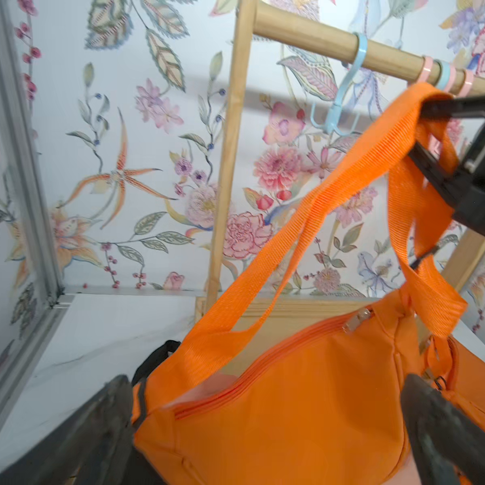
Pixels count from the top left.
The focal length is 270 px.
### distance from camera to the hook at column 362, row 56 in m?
Approximately 0.319 m.

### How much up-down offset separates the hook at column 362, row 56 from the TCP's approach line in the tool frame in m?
Up 0.121 m.

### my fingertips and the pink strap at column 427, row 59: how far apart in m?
Approximately 0.417 m.

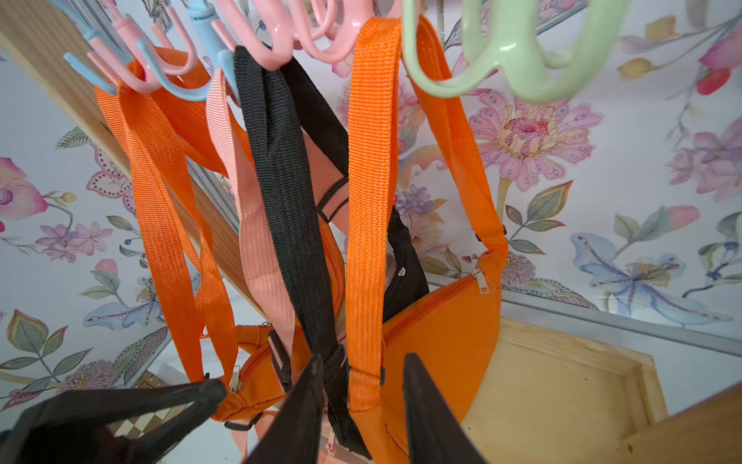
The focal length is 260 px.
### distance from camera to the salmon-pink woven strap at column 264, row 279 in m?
Approximately 0.213 m.

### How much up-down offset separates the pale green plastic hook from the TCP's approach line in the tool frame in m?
Up 0.097 m.

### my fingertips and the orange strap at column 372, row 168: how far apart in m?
Approximately 0.082 m.

